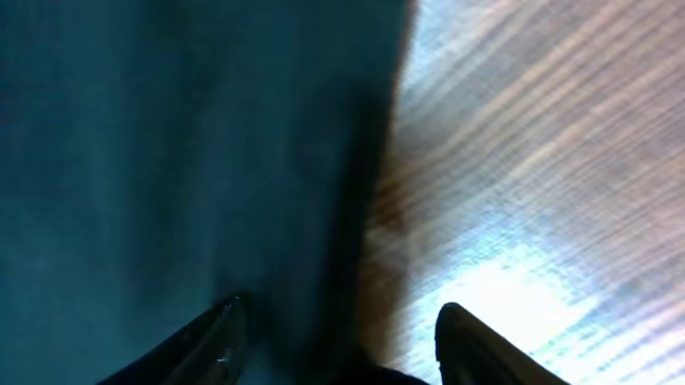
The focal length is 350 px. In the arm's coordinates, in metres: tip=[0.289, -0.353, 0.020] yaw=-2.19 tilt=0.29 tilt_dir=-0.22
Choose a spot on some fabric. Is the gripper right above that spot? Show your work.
Fabric: pixel (194, 108)
Spot straight below the gripper: (349, 277)
Offset right in the image: about -0.050 m
Offset up in the image: about 0.056 m
Image right, in the arm's axes = (cos(yaw), sin(yaw)) = (cos(-2.19), sin(-2.19)) = (-0.580, -0.814)
Image up, in the arm's axes = (-sin(yaw), cos(yaw)) = (0.814, -0.580)
Move = offset right * image right + offset up * image up = -0.050 * (-0.580, -0.814) + 0.056 * (0.814, -0.580) = (0.075, 0.008) m
New position = tip + move = (0.289, -0.353) + (0.075, 0.008) = (0.364, -0.345) m
Length of the move = sqrt(0.075^2 + 0.008^2) = 0.075 m
Lined up (within 0.02 m)? 0.075 >= 0.02, so no
